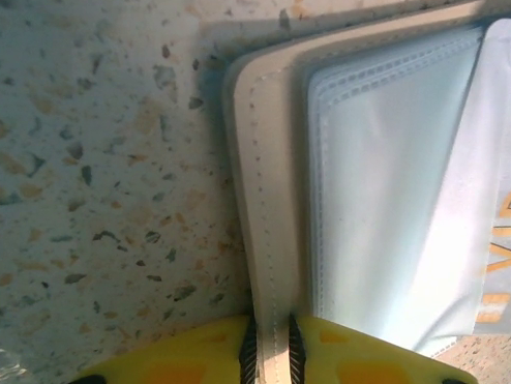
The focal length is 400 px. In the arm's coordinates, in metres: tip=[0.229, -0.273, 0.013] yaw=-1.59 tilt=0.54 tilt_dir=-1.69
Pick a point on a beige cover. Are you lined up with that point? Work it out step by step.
Beige cover: at (264, 86)
Spot straight below the gripper: (273, 334)
Error right in the picture ≈ -0.001 m
Error up in the picture ≈ 0.058 m
Picture right, in the arm's axes = (cos(yaw), sin(yaw)) = (cos(-1.59), sin(-1.59)) = (-0.019, -1.000)
Picture up, in the arm's axes = (-sin(yaw), cos(yaw)) = (1.000, -0.019)
Move = error right · picture right + error up · picture up = -0.001 · (-0.019, -1.000) + 0.058 · (1.000, -0.019) = (0.058, 0.000) m
Target = tip + move = (0.229, -0.273) + (0.058, 0.000) = (0.287, -0.273) m
Length of the move = √(0.058² + 0.000²) = 0.058 m
Lined up (within 0.02 m)? 0.058 ≥ 0.02, so no
